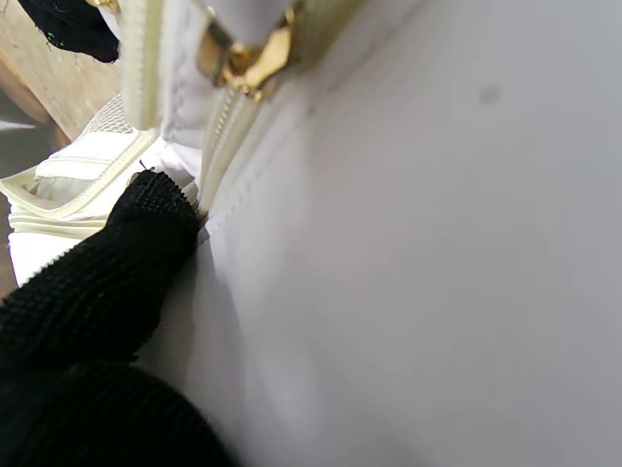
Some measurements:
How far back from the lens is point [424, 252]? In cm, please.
6 centimetres
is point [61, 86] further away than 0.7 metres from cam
no
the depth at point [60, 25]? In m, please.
0.17 metres
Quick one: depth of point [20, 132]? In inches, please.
18 inches
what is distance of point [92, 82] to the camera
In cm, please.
35 centimetres
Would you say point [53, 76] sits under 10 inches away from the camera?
no
